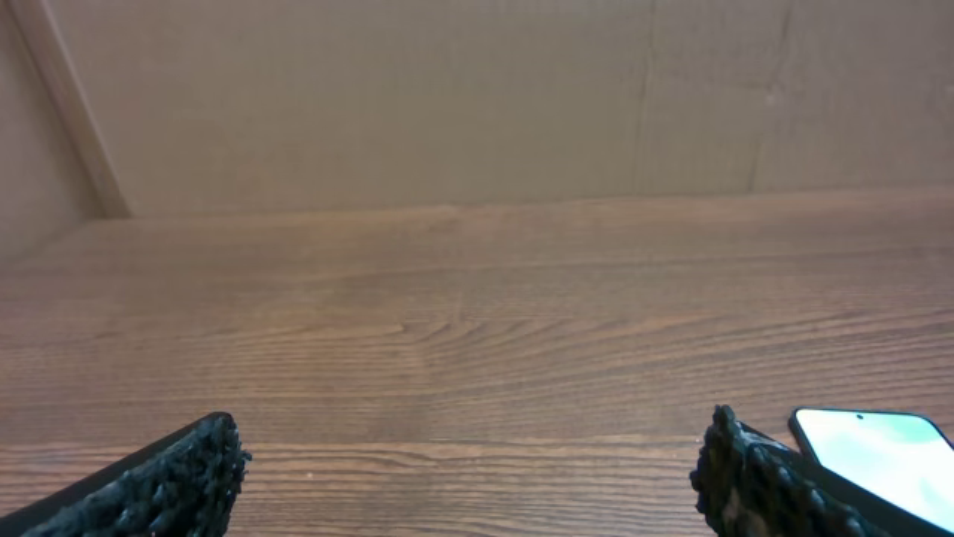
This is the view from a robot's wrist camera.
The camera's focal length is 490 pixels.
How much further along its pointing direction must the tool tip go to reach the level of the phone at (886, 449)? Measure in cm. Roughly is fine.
12 cm.
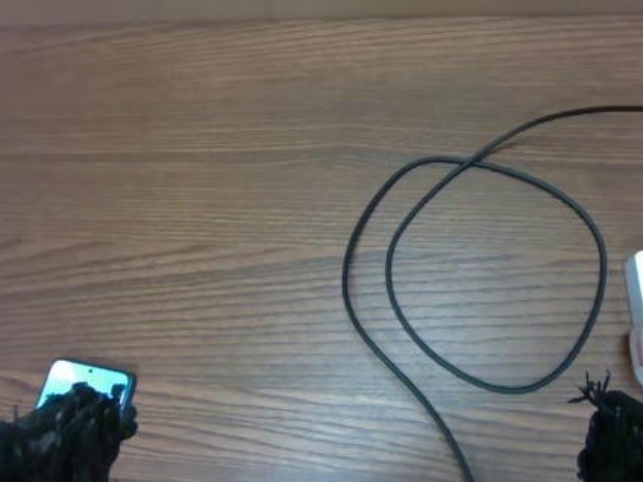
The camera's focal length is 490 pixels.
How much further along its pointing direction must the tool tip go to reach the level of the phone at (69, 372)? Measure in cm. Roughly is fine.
25 cm.
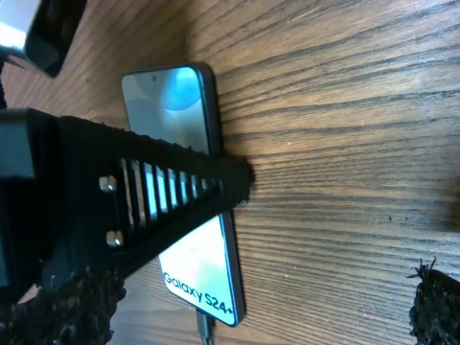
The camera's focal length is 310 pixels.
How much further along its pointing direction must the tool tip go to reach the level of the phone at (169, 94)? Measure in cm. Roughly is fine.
9 cm.
